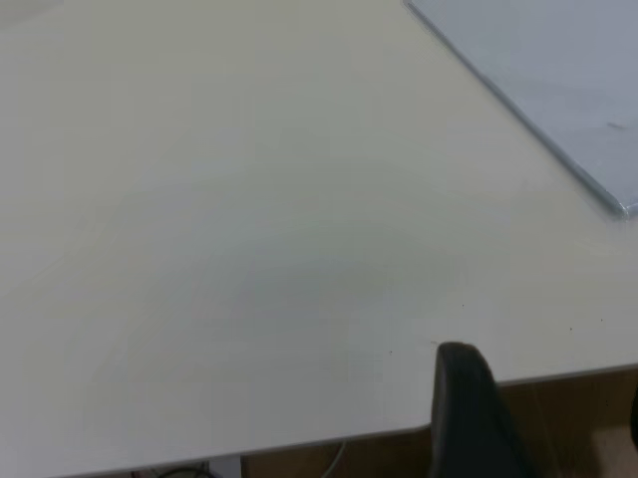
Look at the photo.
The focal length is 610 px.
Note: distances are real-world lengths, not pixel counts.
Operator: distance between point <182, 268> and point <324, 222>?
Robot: 12.5 cm
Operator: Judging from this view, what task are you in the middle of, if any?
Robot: Unclear; nothing is being handled
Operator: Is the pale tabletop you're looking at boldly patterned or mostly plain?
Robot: Mostly plain, with a few tiny specks
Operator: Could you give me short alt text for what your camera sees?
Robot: Mostly bare pale tabletop with a dark gripper finger
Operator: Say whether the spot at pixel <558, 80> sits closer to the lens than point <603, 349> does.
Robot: No
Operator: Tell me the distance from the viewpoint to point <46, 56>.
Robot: 61.0 cm
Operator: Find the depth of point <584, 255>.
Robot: 50.7 cm
